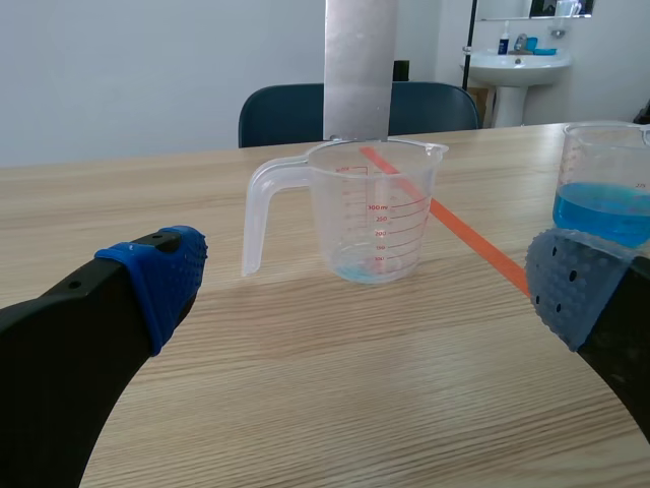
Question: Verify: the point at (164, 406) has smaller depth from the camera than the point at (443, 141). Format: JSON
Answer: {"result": true}

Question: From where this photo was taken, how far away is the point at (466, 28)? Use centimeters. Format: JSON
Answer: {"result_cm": 160.0}

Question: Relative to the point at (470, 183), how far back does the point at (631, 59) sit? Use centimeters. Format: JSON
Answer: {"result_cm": 137.0}

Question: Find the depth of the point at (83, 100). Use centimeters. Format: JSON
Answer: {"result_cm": 113.9}

